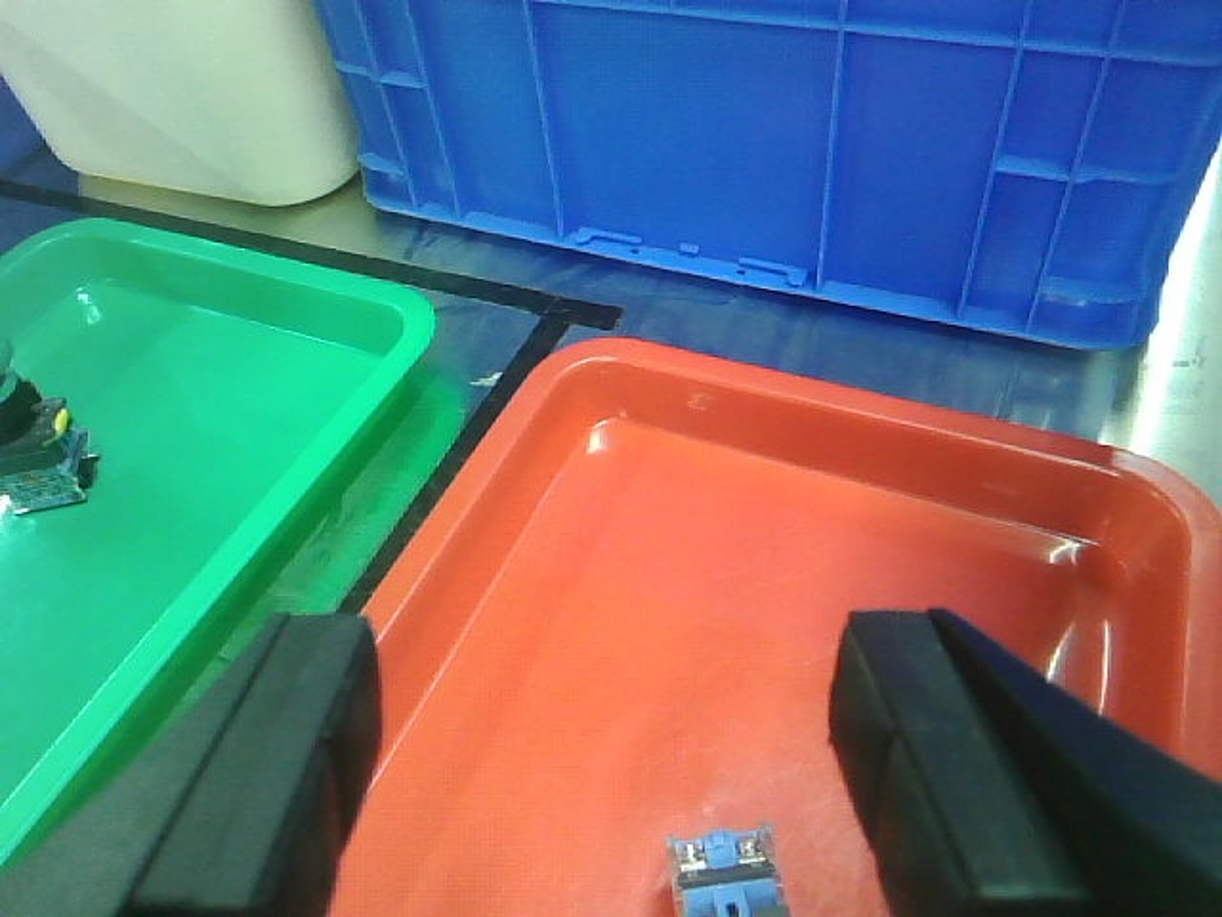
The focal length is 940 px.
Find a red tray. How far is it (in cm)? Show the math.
Pixel: (608, 621)
Opposite edges: (777, 373), (777, 835)
Span in the image = 835 - 373 = 462 px
Real span ~ 17.3 cm
Depth = focal length * real span / span in the image = 940 * 17.3 / 462 = 35.2 cm
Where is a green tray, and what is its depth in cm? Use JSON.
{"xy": [226, 373], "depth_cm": 46.2}
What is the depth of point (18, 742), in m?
0.338
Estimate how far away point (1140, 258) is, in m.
0.382
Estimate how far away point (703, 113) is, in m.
0.415
